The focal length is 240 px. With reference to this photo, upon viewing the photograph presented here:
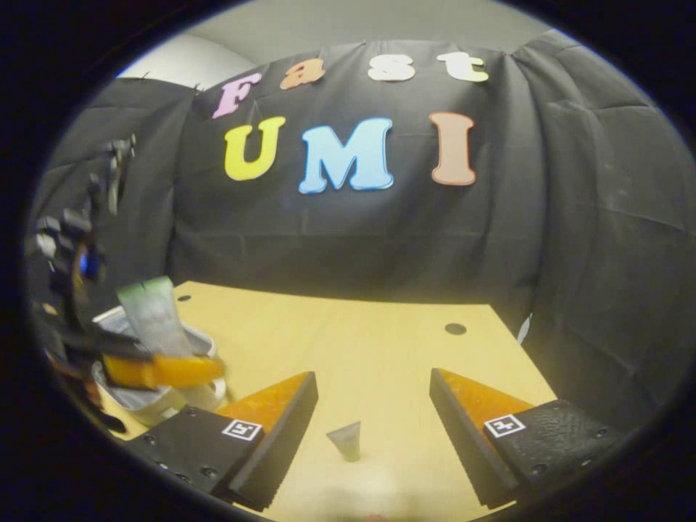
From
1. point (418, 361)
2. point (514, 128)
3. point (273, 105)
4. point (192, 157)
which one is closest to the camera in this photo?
point (418, 361)

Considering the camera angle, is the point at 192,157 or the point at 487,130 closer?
the point at 487,130

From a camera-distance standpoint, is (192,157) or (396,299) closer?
(396,299)

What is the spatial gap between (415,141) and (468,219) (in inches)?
13.79

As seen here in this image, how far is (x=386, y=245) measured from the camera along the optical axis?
758 mm

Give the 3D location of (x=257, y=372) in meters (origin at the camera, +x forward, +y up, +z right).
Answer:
(0.366, -0.233, -0.178)

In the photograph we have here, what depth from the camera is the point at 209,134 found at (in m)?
0.868

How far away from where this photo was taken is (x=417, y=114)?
0.640 meters

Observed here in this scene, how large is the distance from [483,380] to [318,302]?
1.702 feet

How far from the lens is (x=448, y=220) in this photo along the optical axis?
690 mm

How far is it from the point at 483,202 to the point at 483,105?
0.459 m

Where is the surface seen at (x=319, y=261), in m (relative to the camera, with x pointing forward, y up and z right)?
(0.830, -0.001, -0.104)

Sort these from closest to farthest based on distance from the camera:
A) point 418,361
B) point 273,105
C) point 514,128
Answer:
point 418,361 < point 514,128 < point 273,105

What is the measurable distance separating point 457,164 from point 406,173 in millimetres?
181

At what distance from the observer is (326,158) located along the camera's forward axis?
2.485ft

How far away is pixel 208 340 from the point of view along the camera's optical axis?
370 millimetres

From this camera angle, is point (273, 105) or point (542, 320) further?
point (273, 105)

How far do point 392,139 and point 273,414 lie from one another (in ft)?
2.745

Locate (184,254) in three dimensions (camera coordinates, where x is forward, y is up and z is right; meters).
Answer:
(0.975, 0.047, -0.845)

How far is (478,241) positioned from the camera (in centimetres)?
67.4

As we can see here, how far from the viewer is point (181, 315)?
57.4cm

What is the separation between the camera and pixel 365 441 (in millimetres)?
216

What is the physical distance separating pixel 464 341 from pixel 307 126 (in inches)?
37.69
